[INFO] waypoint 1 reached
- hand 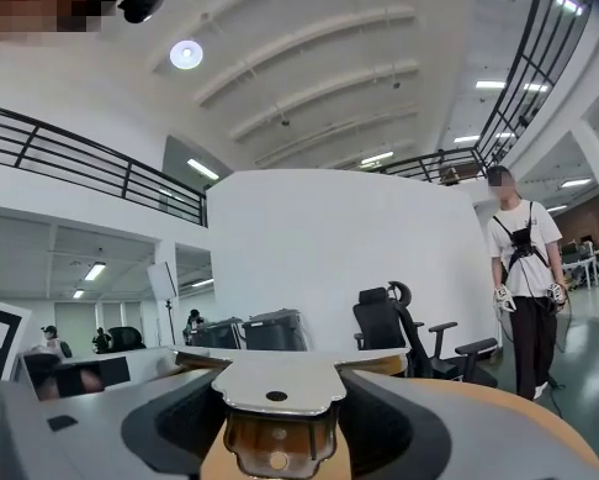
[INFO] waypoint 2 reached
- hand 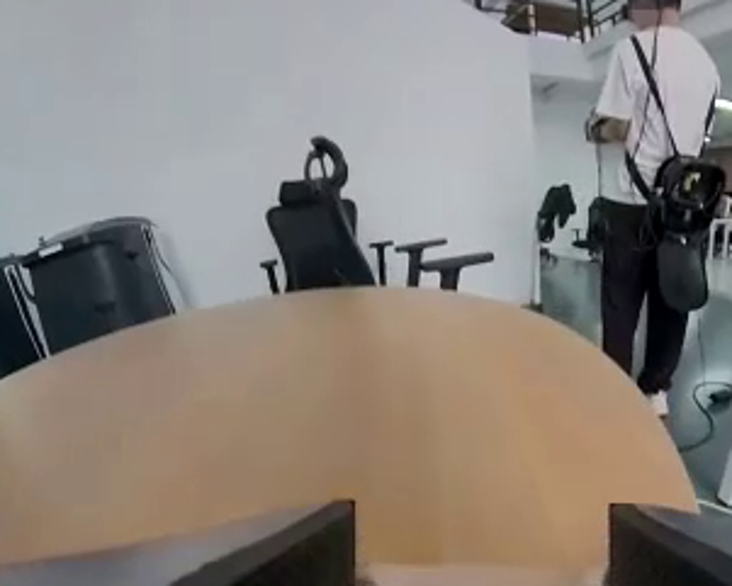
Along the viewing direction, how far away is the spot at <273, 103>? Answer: 2.2m
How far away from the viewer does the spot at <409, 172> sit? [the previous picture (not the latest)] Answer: 4.5m
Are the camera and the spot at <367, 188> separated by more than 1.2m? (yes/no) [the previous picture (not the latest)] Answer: yes
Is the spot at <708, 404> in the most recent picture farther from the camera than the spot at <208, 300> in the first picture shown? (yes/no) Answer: no
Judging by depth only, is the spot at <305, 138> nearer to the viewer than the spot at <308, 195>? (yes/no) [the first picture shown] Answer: no
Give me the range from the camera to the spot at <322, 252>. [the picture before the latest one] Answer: 2.4m
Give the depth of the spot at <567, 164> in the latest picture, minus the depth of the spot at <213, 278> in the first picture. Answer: 2.4m
